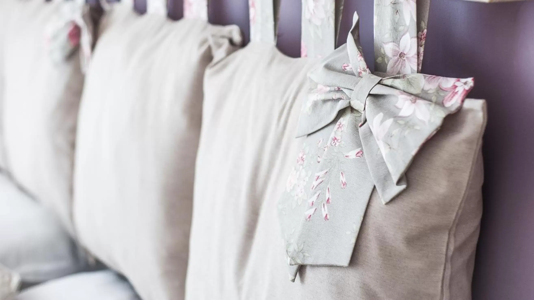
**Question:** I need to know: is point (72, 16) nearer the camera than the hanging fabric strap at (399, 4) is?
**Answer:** no

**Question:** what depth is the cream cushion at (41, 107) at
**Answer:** 188.9 cm

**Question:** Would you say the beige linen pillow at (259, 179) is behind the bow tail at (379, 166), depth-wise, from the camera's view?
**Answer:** yes

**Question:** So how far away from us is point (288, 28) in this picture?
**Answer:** 145.6 cm

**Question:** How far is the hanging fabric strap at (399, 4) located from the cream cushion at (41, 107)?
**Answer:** 96.0 cm

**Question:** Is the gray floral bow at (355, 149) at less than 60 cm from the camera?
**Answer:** no

